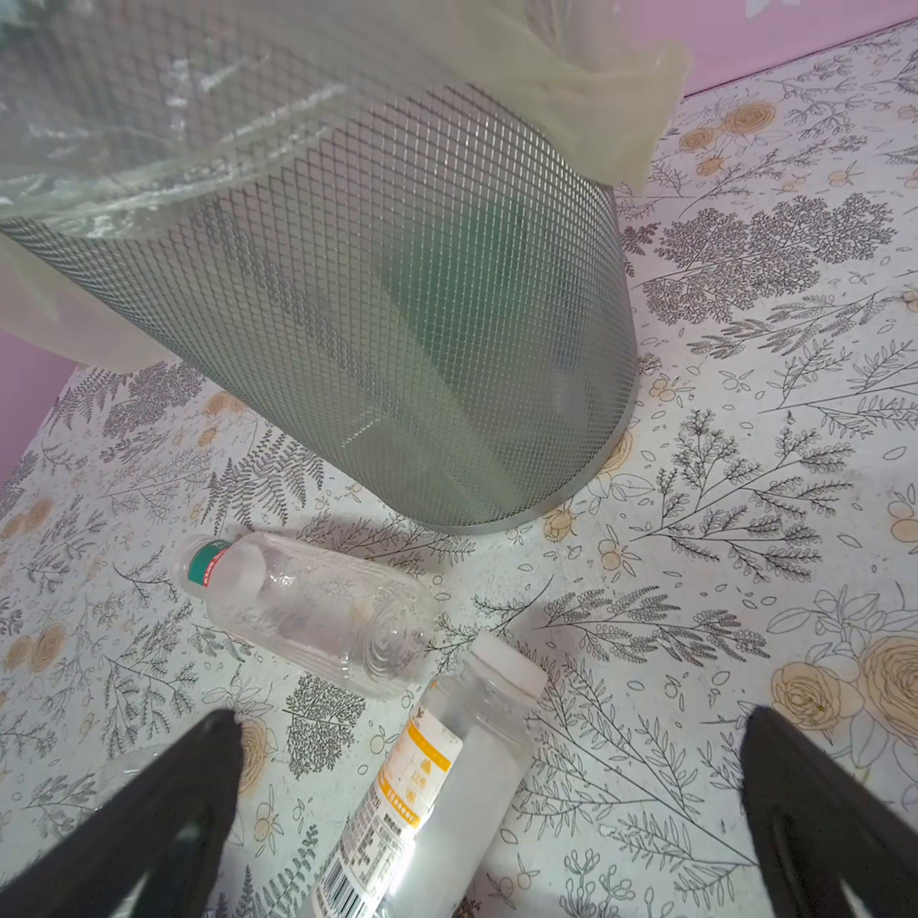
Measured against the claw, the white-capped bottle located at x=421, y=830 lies left.
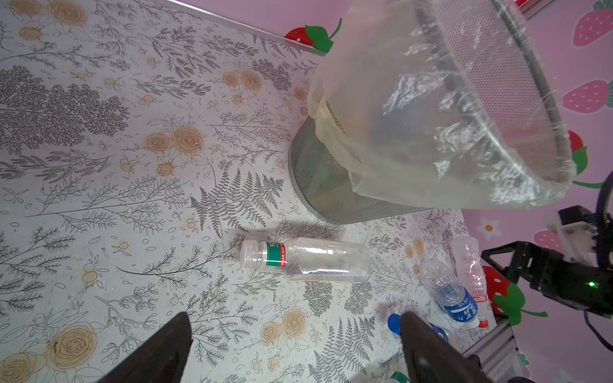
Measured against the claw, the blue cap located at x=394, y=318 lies right.
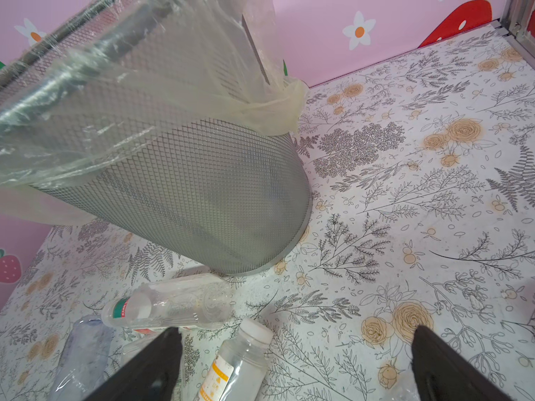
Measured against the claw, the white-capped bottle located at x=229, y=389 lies left.
